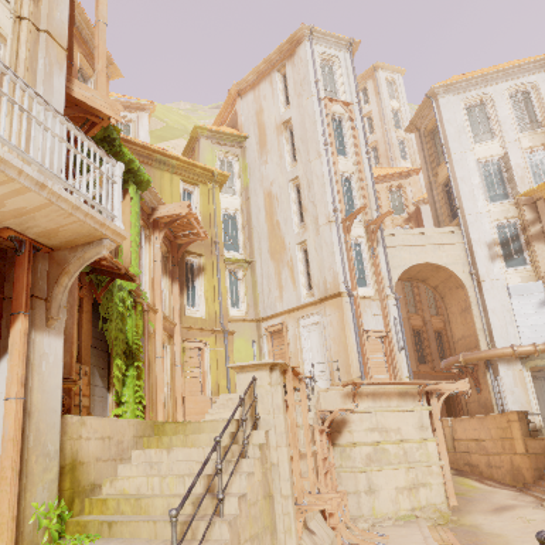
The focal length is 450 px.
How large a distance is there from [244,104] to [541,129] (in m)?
17.1

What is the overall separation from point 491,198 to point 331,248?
408 inches

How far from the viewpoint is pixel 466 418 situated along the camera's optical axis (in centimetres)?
2501

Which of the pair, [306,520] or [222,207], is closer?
[306,520]

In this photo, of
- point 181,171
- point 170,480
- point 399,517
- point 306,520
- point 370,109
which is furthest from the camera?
point 370,109

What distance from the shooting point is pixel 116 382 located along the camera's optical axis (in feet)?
40.3

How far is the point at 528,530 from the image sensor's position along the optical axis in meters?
15.6

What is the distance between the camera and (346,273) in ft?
74.6

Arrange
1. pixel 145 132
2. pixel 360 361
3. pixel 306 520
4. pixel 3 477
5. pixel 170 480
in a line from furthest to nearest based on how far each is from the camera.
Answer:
pixel 145 132
pixel 360 361
pixel 306 520
pixel 170 480
pixel 3 477

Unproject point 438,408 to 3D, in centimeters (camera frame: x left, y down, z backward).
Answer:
(-680, 580, -1978)

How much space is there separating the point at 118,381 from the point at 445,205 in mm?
23747

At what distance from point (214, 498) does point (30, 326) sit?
3.41 metres

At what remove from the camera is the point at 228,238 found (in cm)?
2766

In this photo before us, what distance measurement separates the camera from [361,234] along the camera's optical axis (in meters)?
24.9

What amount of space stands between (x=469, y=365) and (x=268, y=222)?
1330 centimetres

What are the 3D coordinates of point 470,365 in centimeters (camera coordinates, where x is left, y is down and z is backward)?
(-1022, 506, -2527)

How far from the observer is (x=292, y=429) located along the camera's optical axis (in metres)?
8.72

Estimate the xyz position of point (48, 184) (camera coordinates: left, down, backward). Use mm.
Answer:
(2542, -987, -4913)

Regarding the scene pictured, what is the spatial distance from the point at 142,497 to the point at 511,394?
21998mm

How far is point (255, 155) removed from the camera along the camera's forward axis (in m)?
29.1

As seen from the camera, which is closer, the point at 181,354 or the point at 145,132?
the point at 181,354

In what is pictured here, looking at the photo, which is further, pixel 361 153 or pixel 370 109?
pixel 370 109

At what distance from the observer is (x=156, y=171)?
2154cm
